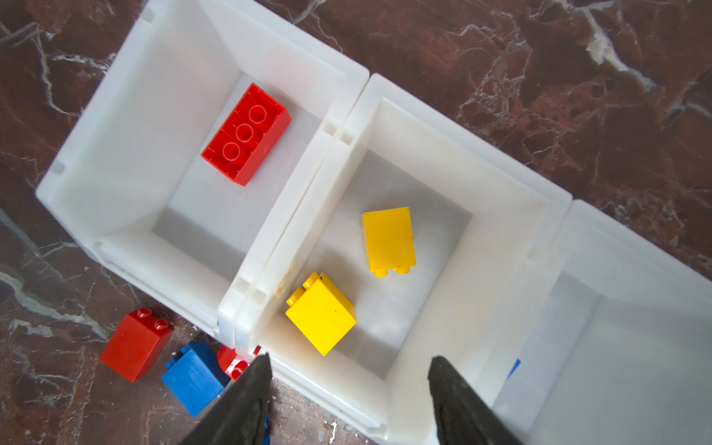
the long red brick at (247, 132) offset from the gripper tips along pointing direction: 138 mm
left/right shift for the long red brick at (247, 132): left 73 mm
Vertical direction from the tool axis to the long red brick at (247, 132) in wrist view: up
